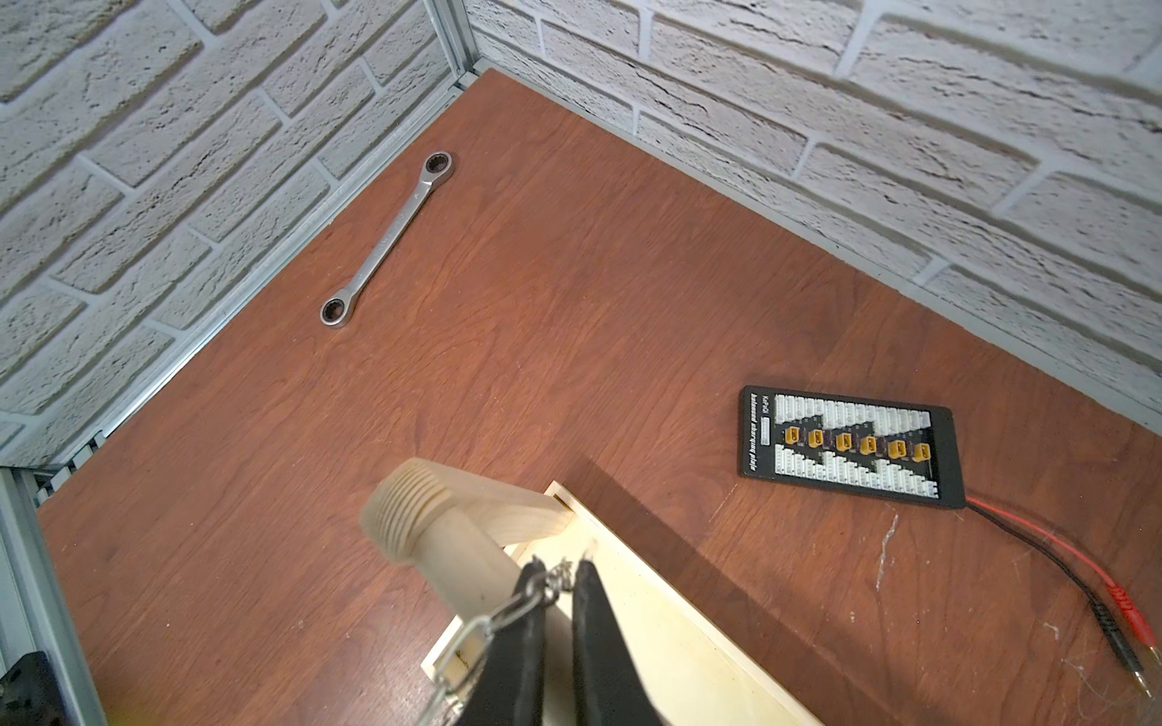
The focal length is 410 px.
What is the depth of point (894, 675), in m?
0.270
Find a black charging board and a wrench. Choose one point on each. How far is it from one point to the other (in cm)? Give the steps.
Black charging board: pixel (869, 447), depth ~ 29.8 cm
Wrench: pixel (437, 167), depth ~ 47.9 cm
Difference in the image plane ~ 45.7 cm
Depth difference = 47.9 - 29.8 = 18.1 cm
Straight-line distance = sqrt(difference in the image plane**2 + depth difference**2) = sqrt(45.7**2 + 18.1**2) = 49.2 cm
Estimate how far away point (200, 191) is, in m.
0.434
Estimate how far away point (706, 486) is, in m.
0.323
